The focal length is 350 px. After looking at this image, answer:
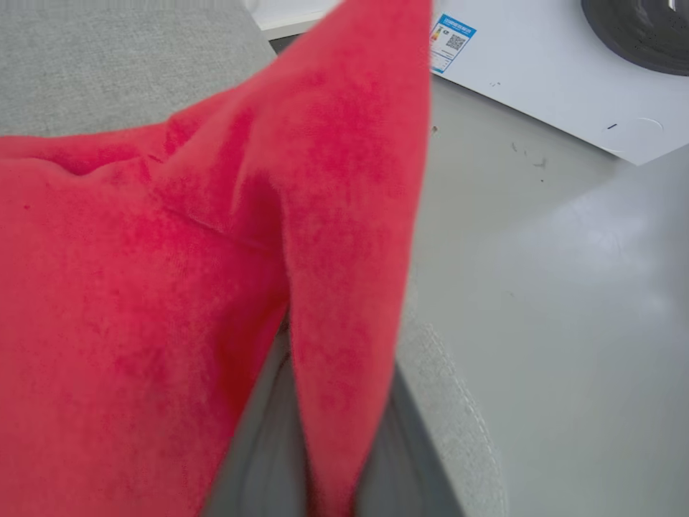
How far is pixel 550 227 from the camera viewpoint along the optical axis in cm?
66.6

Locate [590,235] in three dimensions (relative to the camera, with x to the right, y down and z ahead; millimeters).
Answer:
(472, -45, 691)

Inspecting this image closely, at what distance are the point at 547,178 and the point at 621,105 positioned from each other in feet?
0.66

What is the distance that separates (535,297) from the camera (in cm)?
60.2

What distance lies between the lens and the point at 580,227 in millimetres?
688

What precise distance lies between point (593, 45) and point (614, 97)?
0.424 ft

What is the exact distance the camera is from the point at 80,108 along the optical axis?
16.2 cm

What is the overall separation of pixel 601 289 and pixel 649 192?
0.31 metres

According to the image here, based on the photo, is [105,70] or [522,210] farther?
[522,210]

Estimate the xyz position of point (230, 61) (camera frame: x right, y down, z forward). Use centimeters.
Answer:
(-7.0, -12.0, 20.8)

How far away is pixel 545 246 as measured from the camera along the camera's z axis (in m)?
0.65

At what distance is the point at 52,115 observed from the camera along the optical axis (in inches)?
6.12

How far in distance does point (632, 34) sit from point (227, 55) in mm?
617

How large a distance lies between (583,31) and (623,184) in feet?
1.14

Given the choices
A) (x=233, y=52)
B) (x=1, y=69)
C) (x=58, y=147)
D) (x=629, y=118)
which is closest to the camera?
(x=58, y=147)

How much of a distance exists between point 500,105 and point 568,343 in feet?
1.68

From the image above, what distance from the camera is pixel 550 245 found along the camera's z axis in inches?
25.61

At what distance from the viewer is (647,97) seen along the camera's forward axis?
659 mm

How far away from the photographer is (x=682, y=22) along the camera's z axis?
0.47 metres

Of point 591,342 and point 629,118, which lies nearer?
point 591,342

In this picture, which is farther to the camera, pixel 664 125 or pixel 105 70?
pixel 664 125

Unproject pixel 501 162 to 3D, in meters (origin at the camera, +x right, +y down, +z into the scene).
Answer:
(0.302, -0.185, 0.690)

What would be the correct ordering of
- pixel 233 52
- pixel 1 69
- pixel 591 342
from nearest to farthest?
pixel 1 69
pixel 233 52
pixel 591 342
